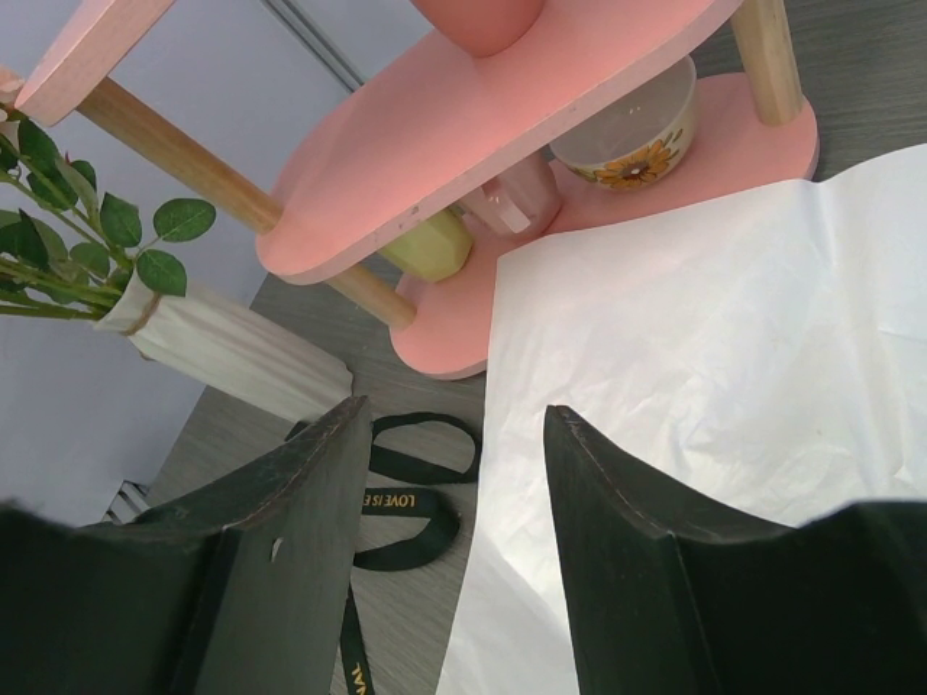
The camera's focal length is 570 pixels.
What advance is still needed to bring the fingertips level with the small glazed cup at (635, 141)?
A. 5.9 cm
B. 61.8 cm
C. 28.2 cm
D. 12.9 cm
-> C
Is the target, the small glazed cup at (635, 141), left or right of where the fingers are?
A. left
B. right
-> B
